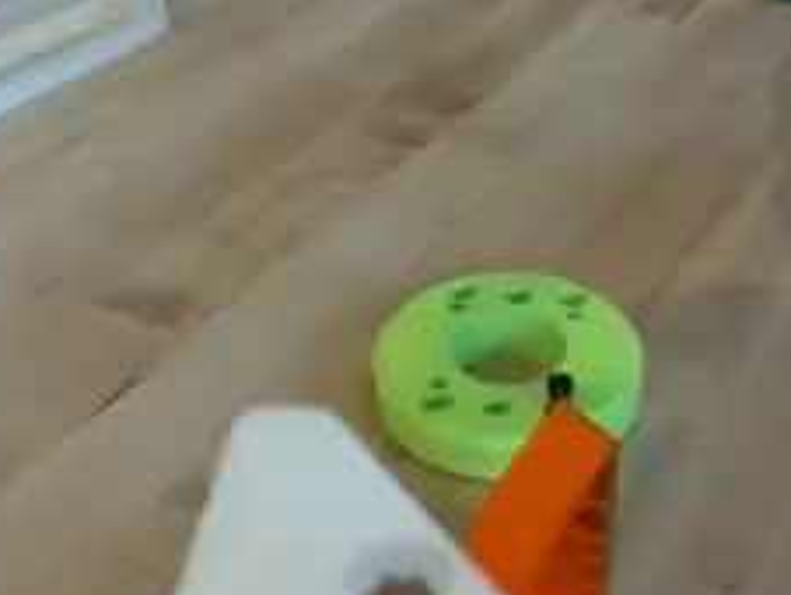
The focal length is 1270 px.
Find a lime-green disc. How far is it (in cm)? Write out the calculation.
Pixel: (491, 330)
Opposite edges: (376, 376), (642, 376)
Apparent span = 642 − 376 = 266 px
Actual span ≈ 8.7 cm
Distance = focal length × actual span ÷ apparent span = 1270 × 8.7 ÷ 266 = 41.5 cm
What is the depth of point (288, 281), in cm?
48.9
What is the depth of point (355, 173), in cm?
55.4
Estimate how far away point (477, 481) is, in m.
0.402
